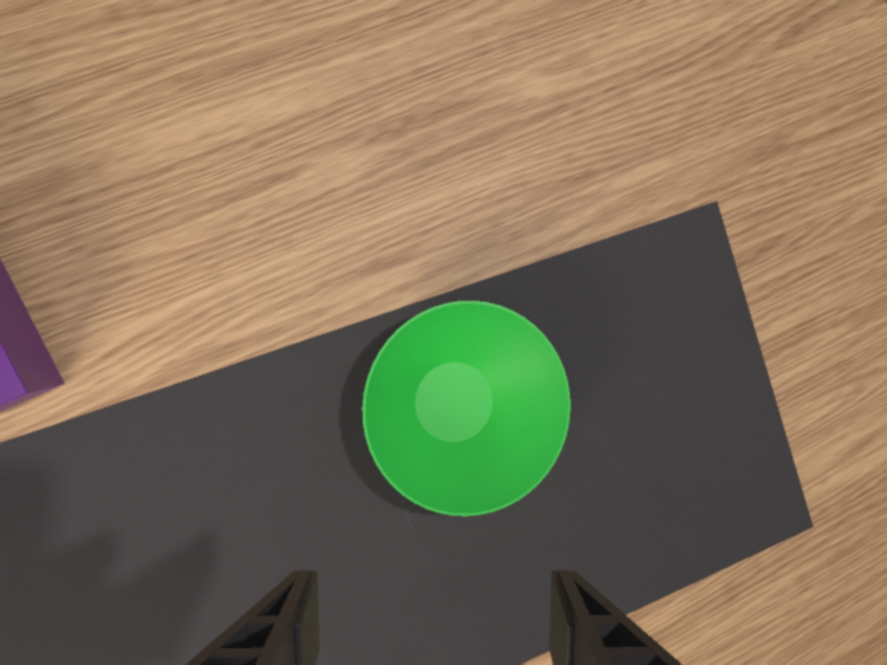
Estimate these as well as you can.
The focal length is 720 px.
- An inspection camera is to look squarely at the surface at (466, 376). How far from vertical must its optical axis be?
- 0°
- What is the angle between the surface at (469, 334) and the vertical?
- 45°
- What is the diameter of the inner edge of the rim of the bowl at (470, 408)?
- 12 cm
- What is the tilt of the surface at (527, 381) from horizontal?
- 45°
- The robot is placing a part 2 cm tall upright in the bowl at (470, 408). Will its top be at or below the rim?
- Yes
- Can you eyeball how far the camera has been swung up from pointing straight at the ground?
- 13°
